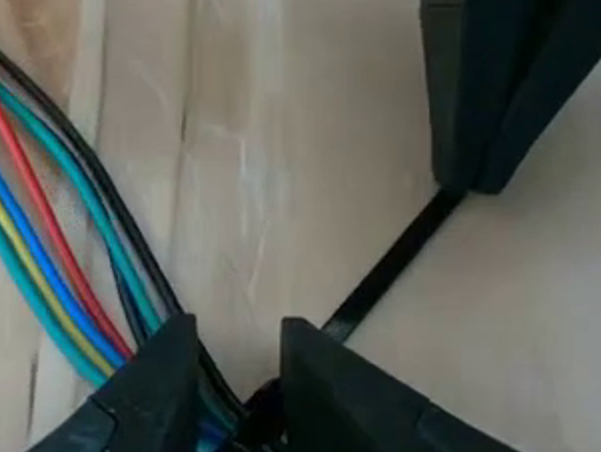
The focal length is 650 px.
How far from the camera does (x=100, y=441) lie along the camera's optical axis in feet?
0.204

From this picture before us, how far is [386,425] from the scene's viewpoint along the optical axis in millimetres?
71

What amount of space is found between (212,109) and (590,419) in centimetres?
8.6

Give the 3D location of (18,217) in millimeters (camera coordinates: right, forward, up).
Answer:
(-51, 110, 2)

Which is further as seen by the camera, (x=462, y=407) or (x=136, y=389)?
(x=462, y=407)

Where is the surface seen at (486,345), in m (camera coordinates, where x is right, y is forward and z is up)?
(0.031, 0.120, -0.021)

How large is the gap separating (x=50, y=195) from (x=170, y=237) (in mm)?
24

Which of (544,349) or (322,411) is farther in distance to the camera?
(544,349)

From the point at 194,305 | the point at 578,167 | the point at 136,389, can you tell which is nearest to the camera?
the point at 136,389

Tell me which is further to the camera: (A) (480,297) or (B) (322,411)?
(A) (480,297)

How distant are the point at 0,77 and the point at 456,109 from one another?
0.278 feet

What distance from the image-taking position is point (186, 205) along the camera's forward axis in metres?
0.118

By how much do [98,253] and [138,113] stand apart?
1.14 inches

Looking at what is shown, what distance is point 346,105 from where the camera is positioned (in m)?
0.133

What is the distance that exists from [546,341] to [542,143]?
0.041 m

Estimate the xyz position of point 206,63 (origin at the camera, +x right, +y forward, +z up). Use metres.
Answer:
(-0.019, 0.129, 0.033)

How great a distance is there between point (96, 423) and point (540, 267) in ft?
0.300

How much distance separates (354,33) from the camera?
0.460ft

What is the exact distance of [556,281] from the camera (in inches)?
5.07

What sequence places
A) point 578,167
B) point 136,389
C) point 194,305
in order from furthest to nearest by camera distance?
point 578,167 > point 194,305 > point 136,389

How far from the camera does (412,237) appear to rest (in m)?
0.125

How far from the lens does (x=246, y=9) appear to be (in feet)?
0.448

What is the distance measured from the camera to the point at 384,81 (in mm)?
137
